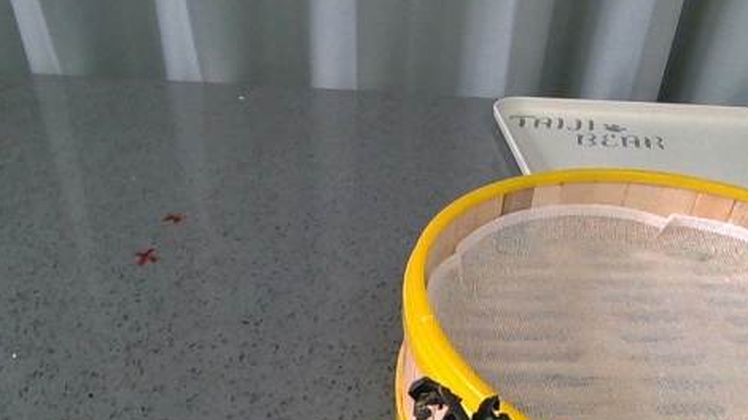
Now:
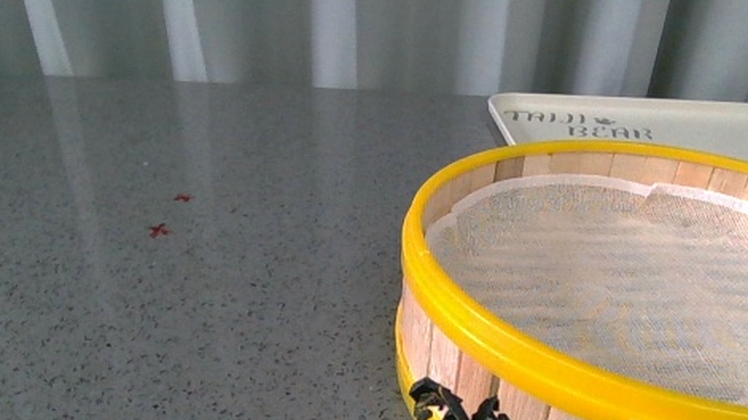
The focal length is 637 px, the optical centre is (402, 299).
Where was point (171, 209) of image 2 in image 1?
[160, 231]
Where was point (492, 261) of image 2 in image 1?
[499, 305]
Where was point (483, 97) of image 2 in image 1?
[488, 100]
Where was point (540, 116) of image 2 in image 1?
[547, 122]
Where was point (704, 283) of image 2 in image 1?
[724, 331]
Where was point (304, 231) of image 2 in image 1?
[300, 258]
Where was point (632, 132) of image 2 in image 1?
[643, 141]
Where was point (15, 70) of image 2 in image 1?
[2, 68]
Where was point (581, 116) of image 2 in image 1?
[590, 122]
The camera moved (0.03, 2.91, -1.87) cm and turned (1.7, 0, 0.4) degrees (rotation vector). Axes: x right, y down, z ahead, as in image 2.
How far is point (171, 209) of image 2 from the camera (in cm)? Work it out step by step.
In image 1: (160, 231)
Lens distortion: small
With the camera's turn undone = (160, 231) rotated by (-1.7, 0, -0.4) degrees = (160, 252)
Parallax in y = 252 − 209 = 43 px
Pixels from centre = 252 − 299 = -47 px
Depth = (focal length × move down − pixels from centre × move ahead) / parallax = (637 × 2.91 − (-47) × (-1.87)) / 43 = (1853.67 − 87.89) / 43 = 1765.78 / 43 = 41.1 cm
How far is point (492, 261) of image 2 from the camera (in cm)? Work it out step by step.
In image 1: (499, 305)
Lens distortion: small
With the camera's turn undone = (499, 305) rotated by (-1.7, 0, -0.4) degrees = (499, 323)
Parallax in y = 323 − 261 = 62 px
Pixels from centre = 323 − 299 = 24 px
Depth = (focal length × move down − pixels from centre × move ahead) / parallax = (637 × 2.91 − 24 × (-1.87)) / 62 = (1853.67 − (-44.88)) / 62 = 1898.55 / 62 = 30.6 cm
